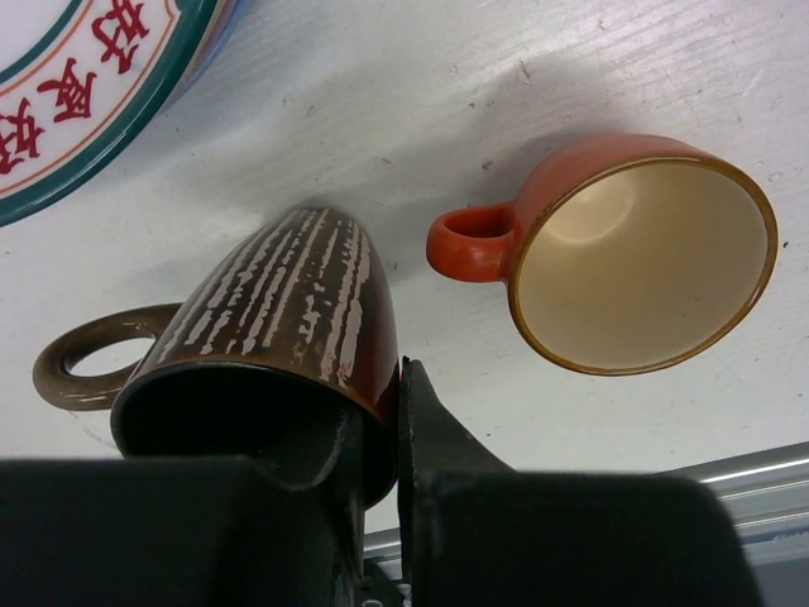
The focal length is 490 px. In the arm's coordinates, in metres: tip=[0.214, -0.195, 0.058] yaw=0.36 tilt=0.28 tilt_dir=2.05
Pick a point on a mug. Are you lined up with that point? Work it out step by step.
Mug: at (633, 249)
Where the gripper would land: (385, 388)
Gap right in the image ≈ 0.080 m
Gap up in the image ≈ 0.031 m
Image right, in the arm's axes = (cos(yaw), sin(yaw)) = (cos(0.36), sin(0.36)) = (0.936, 0.352)
Image up, in the arm's axes = (-sin(yaw), cos(yaw)) = (-0.352, 0.936)
Move = gap right × image right + gap up × image up = 0.080 × (0.936, 0.352) + 0.031 × (-0.352, 0.936) = (0.064, 0.057) m
Goal = tip + move = (0.214, -0.195) + (0.064, 0.057) = (0.278, -0.138) m
Length of the move = √(0.064² + 0.057²) = 0.086 m
Lined up (within 0.02 m)? 0.086 ≥ 0.02, so no
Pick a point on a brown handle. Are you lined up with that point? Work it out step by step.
Brown handle: at (71, 392)
Where the gripper would land: (385, 388)
Gap right in the image ≈ -0.073 m
Gap up in the image ≈ 0.019 m
Image right, in the arm's axes = (cos(yaw), sin(yaw)) = (cos(0.36), sin(0.36)) = (0.936, 0.352)
Image up, in the arm's axes = (-sin(yaw), cos(yaw)) = (-0.352, 0.936)
Move = gap right × image right + gap up × image up = -0.073 × (0.936, 0.352) + 0.019 × (-0.352, 0.936) = (-0.075, -0.008) m
Goal = tip + move = (0.214, -0.195) + (-0.075, -0.008) = (0.139, -0.203) m
Length of the move = √((-0.075)² + (-0.008)²) = 0.075 m
Lined up (within 0.02 m)? 0.075 ≥ 0.02, so no
